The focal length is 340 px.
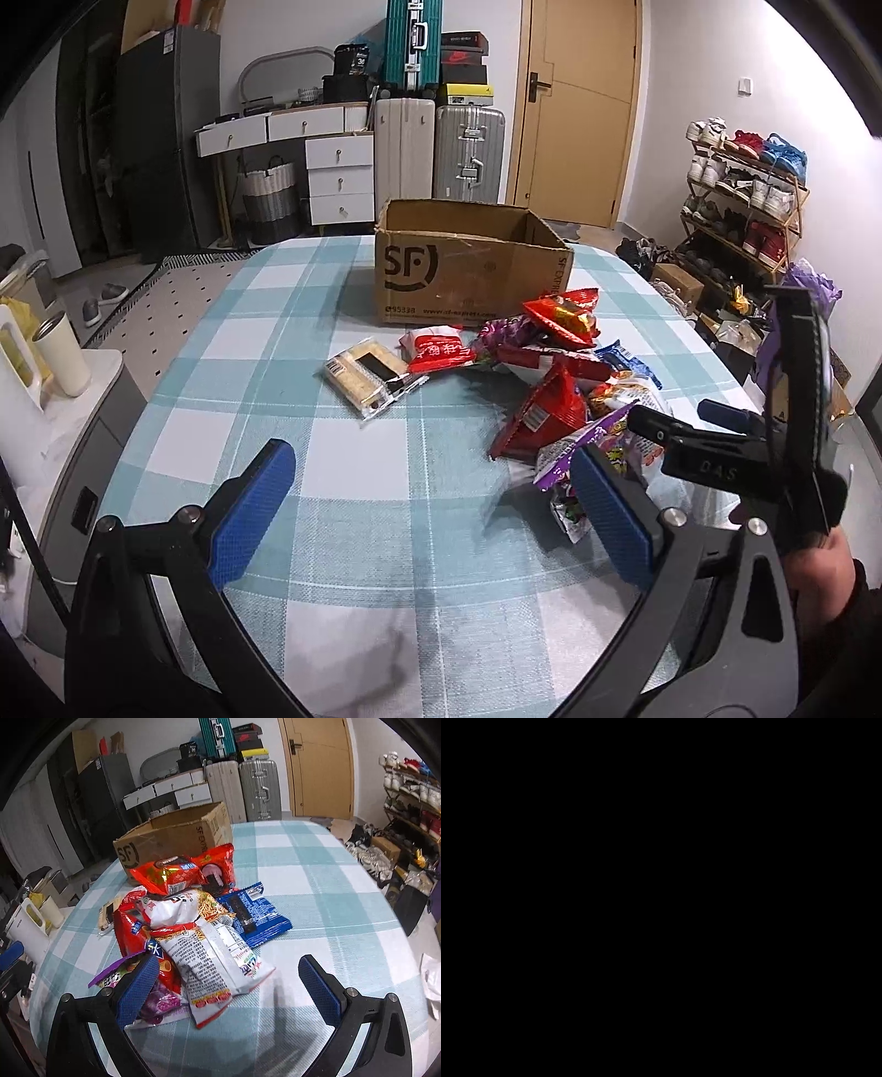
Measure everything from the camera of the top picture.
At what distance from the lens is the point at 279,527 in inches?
8.50

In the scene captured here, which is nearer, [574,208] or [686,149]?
[686,149]

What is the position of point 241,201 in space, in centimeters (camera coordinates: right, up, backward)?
(-115.7, 93.5, -169.5)

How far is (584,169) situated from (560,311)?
2689mm

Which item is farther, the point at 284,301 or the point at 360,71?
the point at 360,71

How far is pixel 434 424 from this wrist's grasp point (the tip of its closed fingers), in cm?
17.7

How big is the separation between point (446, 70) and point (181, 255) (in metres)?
1.95

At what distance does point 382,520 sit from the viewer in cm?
23.0

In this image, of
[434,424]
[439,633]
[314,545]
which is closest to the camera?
[439,633]

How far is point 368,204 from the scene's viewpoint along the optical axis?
1891 mm

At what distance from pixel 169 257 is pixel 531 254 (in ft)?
7.19

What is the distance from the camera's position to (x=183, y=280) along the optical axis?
5.351 feet

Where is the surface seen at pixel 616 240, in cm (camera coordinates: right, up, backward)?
(152.1, 94.6, -240.4)

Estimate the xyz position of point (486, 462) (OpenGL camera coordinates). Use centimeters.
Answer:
(4.6, -9.0, -27.6)

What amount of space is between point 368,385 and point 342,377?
3.2 centimetres

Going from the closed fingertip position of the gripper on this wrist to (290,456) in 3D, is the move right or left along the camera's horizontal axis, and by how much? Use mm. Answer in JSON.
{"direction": "left", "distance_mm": 46}

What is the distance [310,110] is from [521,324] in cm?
183.4

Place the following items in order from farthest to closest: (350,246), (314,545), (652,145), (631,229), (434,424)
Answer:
(631,229), (652,145), (350,246), (434,424), (314,545)

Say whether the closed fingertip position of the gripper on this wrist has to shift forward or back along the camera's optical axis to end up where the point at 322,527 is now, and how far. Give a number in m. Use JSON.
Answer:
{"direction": "forward", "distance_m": 0.090}

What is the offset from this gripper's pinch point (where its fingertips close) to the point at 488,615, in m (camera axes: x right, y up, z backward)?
(0.038, -0.137, -0.045)

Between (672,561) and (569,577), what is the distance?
193 mm

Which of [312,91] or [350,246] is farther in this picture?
[312,91]

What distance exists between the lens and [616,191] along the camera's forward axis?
238.3cm

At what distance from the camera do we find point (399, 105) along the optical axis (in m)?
1.53

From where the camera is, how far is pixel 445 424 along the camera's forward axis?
30.6 cm

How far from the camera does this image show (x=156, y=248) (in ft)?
4.97

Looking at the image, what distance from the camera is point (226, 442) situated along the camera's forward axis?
269mm
